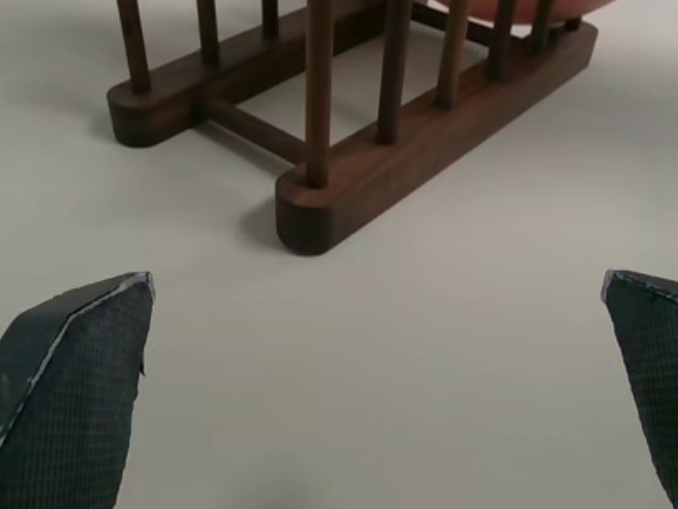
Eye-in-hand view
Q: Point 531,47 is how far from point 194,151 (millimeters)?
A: 165 millimetres.
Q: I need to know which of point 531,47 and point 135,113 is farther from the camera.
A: Point 531,47.
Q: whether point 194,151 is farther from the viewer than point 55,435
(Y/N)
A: Y.
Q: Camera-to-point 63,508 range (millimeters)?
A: 69 millimetres.
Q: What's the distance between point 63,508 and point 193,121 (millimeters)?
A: 235 millimetres.
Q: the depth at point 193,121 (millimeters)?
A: 285 millimetres.
